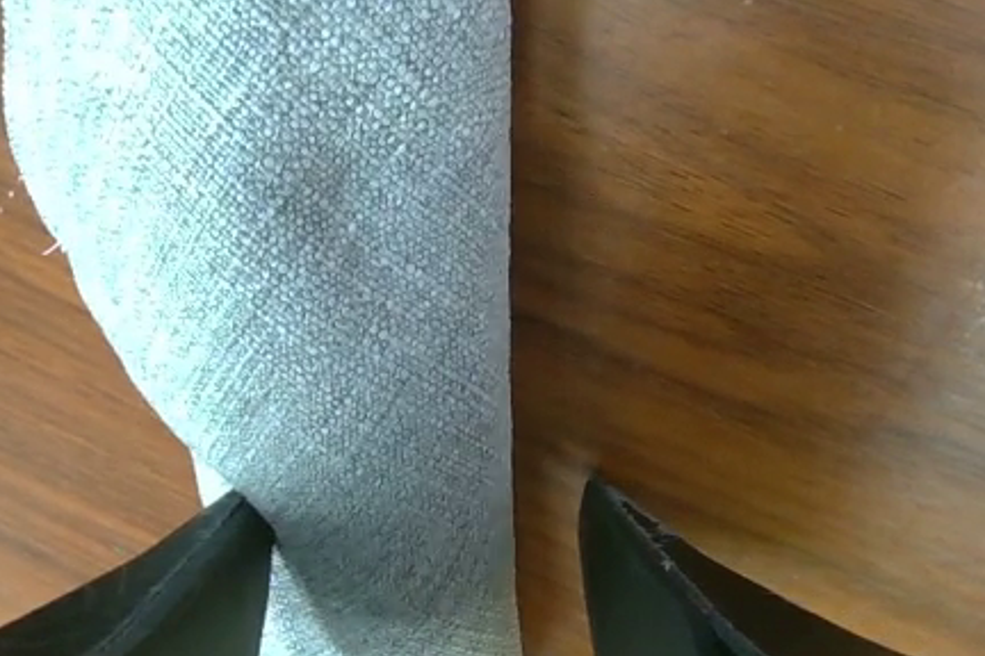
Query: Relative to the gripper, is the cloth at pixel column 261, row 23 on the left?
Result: yes
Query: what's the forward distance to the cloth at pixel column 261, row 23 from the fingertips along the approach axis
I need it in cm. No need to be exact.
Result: 1 cm
